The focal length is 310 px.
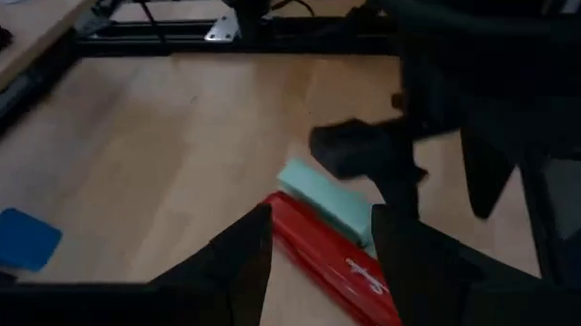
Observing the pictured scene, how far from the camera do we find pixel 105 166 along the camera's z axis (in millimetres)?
417

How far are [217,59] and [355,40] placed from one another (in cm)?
23.1

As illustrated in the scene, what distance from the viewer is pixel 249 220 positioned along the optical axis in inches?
3.48

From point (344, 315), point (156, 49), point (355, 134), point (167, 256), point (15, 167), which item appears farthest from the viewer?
point (156, 49)

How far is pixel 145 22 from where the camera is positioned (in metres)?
0.616

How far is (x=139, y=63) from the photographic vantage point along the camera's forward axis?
22.21 inches

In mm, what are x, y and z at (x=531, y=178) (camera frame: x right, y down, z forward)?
(243, 16, 305)

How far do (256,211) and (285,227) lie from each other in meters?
0.179

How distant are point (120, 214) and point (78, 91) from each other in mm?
312

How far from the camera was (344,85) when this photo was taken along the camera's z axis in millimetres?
436

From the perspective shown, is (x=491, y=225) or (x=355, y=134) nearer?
(x=355, y=134)

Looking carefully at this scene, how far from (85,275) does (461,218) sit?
1.268 feet

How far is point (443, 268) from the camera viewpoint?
6.5 centimetres

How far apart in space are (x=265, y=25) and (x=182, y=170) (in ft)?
0.902

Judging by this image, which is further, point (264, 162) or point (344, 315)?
point (264, 162)

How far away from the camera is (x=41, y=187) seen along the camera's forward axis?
1.354ft

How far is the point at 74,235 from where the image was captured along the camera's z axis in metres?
0.356

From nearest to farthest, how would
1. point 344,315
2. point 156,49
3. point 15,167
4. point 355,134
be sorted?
point 355,134, point 344,315, point 15,167, point 156,49

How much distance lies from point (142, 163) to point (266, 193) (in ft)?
0.600

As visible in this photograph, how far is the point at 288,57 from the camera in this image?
49.8 centimetres

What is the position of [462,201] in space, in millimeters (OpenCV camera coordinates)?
(171, 38, 304)

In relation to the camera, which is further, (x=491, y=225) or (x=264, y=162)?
(x=264, y=162)

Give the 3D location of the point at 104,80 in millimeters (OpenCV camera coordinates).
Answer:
(-332, -147, 550)
